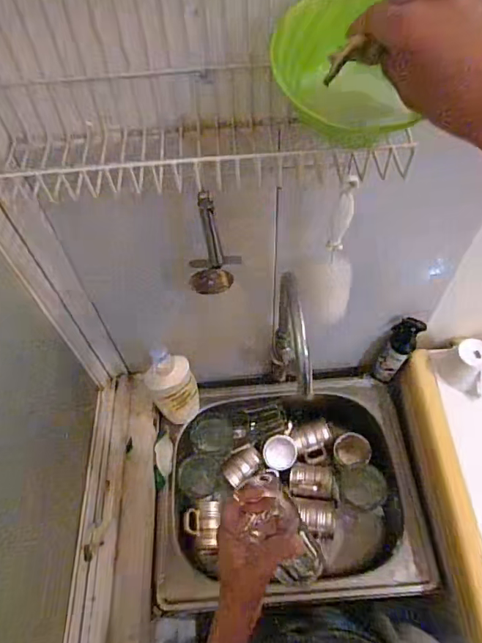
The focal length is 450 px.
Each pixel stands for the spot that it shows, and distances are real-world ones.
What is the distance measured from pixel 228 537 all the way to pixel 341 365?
485 mm

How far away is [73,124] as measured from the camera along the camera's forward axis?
0.481 meters

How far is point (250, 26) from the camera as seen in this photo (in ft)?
1.371

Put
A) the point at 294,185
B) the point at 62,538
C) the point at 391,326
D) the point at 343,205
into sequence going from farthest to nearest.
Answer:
the point at 391,326 → the point at 62,538 → the point at 294,185 → the point at 343,205

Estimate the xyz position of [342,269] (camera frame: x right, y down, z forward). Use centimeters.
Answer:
(14.2, -7.3, 62.9)

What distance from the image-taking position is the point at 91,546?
707 mm

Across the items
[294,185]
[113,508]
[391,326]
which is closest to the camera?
[294,185]

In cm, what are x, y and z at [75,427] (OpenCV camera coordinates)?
(-26.5, 16.9, 71.8)

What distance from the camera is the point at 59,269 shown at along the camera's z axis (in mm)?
618

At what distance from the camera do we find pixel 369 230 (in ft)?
2.675

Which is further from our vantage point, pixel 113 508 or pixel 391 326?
pixel 391 326

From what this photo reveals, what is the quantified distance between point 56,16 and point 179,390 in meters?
0.581

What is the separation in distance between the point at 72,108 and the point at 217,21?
171mm

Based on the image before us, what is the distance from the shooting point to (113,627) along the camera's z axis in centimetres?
69.9

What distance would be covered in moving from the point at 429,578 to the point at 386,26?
31.36 inches

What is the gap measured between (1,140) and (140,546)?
26.12 inches

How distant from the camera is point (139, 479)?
0.816m

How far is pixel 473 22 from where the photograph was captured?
0.292m

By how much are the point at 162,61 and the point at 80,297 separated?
1.173 feet

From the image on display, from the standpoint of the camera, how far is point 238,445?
0.965m

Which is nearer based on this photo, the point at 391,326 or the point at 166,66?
the point at 166,66

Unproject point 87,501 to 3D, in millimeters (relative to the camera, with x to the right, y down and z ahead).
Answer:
(-246, 289, 722)

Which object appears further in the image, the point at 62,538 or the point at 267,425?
the point at 267,425
